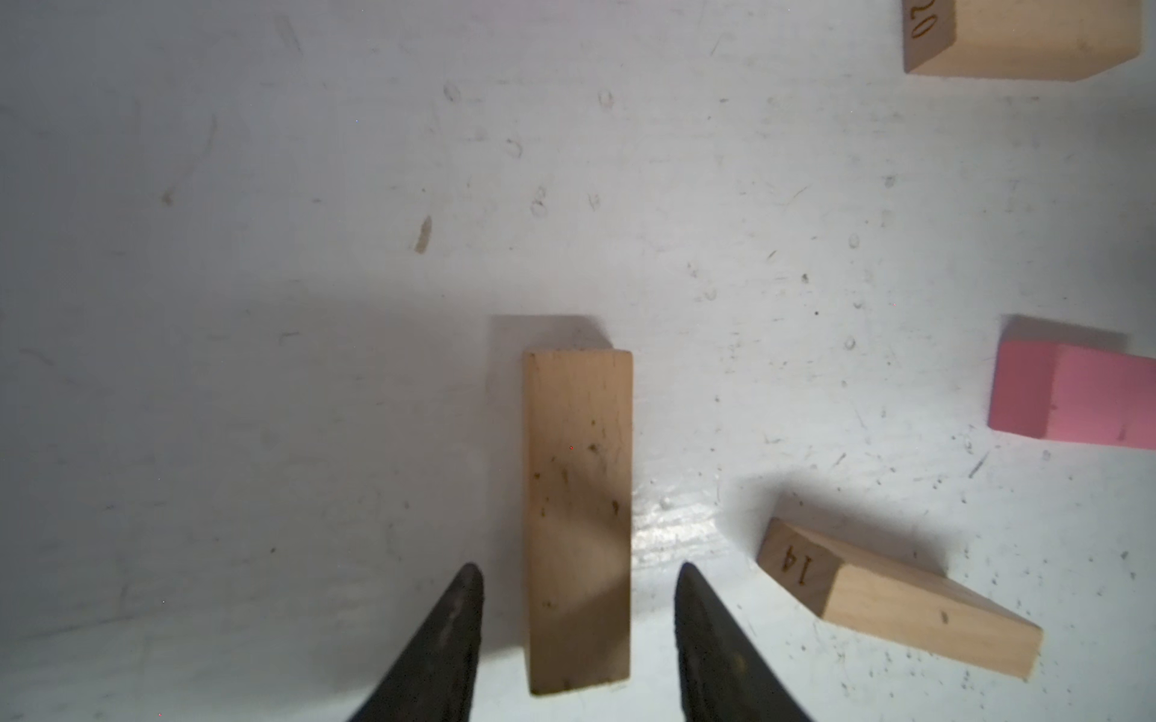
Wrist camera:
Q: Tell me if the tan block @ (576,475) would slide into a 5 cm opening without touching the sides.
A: Yes
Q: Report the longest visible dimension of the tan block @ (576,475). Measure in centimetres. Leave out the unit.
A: 7.6
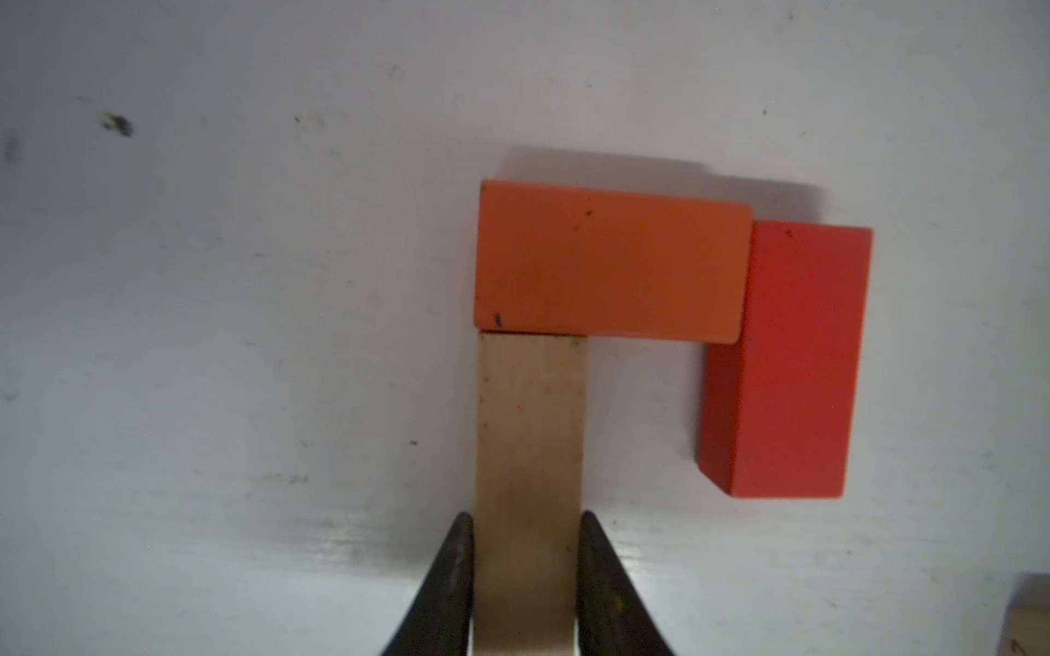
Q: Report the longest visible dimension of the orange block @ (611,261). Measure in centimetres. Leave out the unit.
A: 5.9
